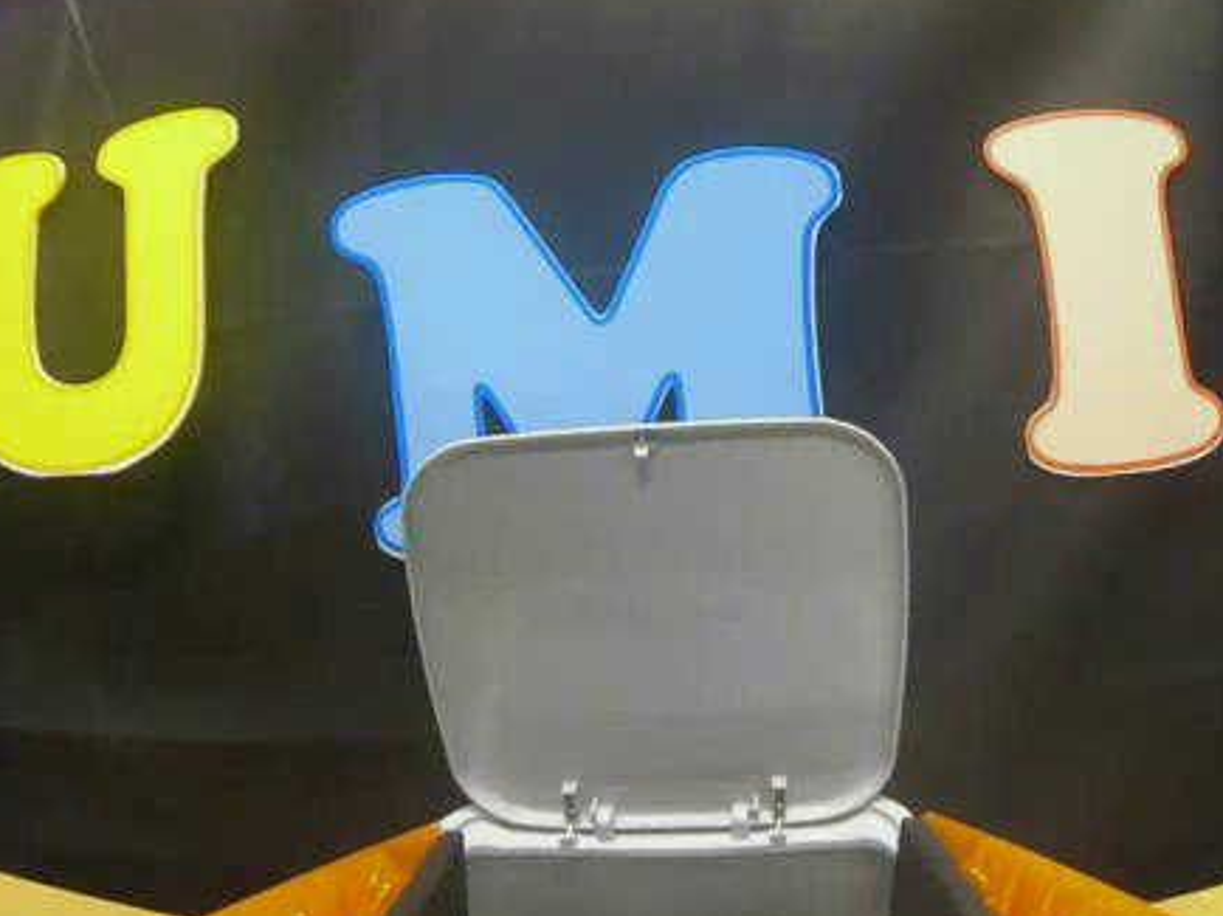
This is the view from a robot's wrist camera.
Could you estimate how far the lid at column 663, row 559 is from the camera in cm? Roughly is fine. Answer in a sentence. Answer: The camera's distance to the lid at column 663, row 559 comes out to 33cm.
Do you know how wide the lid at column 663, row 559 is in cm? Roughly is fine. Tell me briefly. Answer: Measured across, the lid at column 663, row 559 comes to 19cm.
